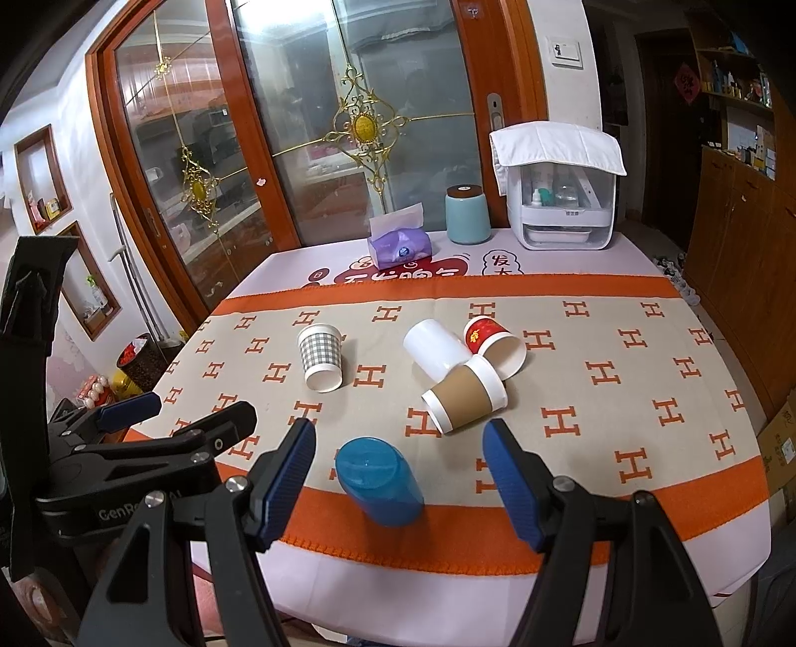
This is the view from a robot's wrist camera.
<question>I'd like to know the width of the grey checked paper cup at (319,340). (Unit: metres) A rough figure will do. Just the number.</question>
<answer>0.06</answer>
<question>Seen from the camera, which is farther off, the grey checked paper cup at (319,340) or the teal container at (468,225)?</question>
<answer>teal container</answer>
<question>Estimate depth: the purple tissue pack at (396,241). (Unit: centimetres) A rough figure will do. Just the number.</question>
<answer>67</answer>
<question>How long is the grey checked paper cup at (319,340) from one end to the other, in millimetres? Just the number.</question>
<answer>103</answer>
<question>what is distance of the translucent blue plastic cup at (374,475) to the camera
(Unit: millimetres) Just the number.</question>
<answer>230</answer>
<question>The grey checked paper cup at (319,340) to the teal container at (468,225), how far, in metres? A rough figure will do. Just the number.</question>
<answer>0.47</answer>
